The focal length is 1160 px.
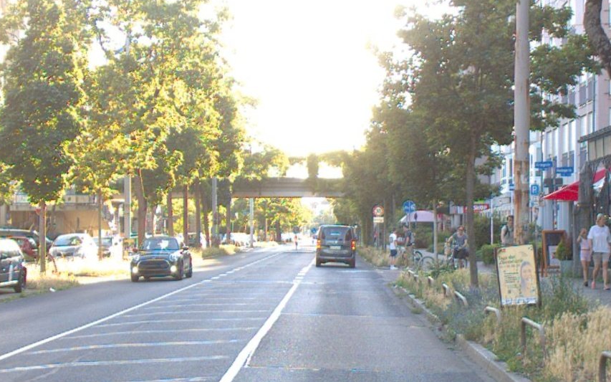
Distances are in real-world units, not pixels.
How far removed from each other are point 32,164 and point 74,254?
45.7 ft

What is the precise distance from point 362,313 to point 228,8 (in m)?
31.7

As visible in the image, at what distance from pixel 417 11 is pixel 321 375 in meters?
12.5

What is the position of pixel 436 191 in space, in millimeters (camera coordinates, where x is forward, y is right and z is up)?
(32044, 3642, -19)

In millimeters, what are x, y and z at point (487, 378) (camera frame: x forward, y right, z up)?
(12981, 2065, -2025)

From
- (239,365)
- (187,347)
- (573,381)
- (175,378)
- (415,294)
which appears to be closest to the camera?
(573,381)

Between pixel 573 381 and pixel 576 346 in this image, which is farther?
pixel 576 346

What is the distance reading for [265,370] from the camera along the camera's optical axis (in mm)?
13158

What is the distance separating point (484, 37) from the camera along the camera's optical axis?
23.1 m

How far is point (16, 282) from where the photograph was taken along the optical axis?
102 ft

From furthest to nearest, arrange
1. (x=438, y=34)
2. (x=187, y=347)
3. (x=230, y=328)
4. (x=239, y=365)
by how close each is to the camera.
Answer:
1. (x=438, y=34)
2. (x=230, y=328)
3. (x=187, y=347)
4. (x=239, y=365)

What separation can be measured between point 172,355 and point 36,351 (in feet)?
6.27

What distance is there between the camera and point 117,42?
5657 centimetres

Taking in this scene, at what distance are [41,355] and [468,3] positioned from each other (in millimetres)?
13465

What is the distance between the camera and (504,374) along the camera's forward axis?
12765 millimetres

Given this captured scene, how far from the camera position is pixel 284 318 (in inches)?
860

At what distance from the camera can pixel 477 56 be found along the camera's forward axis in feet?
75.0

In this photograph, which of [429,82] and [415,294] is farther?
[415,294]

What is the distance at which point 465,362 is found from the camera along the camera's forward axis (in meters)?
14.6

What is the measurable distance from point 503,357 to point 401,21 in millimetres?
11233

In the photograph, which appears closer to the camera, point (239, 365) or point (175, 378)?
point (175, 378)

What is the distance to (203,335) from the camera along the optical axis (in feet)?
57.3

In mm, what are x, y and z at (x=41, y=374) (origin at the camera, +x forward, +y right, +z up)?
(12511, -2820, -1876)
